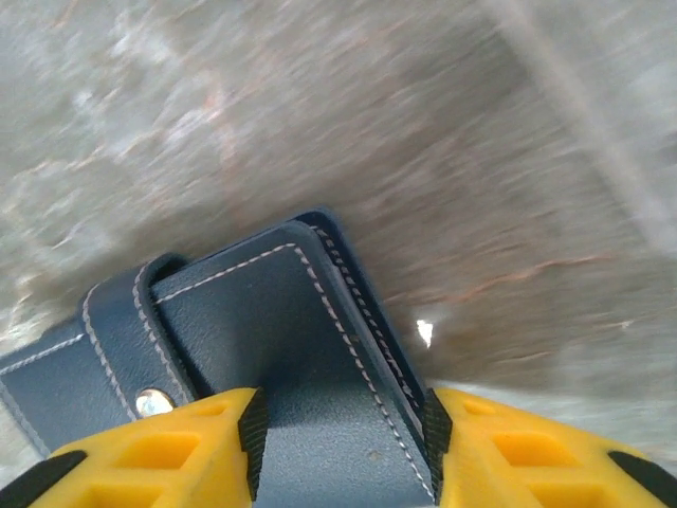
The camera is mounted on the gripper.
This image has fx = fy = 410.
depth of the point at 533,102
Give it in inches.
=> 3.0 inches
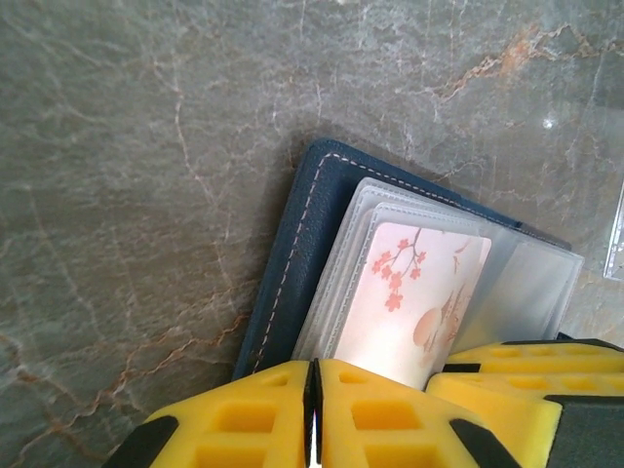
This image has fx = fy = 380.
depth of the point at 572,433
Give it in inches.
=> 3.6 inches
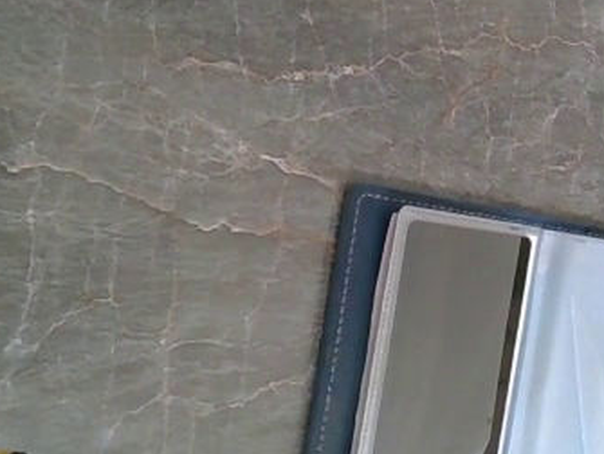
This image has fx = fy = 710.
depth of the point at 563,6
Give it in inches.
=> 9.5 inches
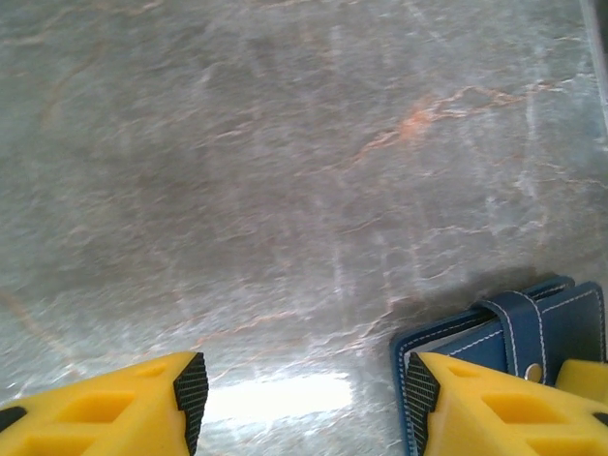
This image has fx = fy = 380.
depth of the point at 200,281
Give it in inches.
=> 5.1 inches
